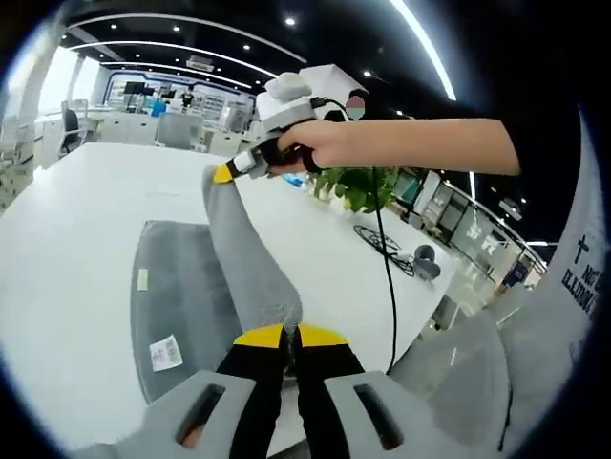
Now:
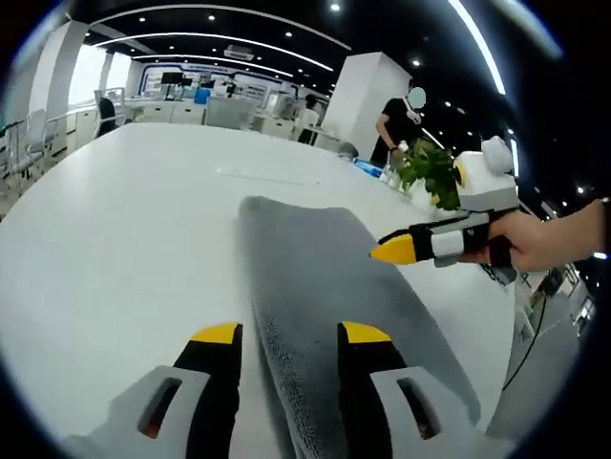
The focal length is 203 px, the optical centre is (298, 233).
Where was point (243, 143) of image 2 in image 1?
[175, 164]
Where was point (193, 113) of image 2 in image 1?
[148, 127]
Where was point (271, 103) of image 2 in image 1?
[224, 116]
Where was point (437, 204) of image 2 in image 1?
[351, 207]
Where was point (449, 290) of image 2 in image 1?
[318, 279]
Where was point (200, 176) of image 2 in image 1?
[130, 195]
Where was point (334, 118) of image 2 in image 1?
hidden
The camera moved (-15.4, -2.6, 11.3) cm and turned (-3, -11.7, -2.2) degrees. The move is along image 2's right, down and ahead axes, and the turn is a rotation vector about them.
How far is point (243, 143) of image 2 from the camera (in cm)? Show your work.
In image 1: (175, 164)
Lens distortion: too large to triangulate
Depth: about 63.0 cm
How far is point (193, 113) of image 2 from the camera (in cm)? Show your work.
In image 1: (148, 127)
Lens distortion: too large to triangulate
Depth: about 186.5 cm
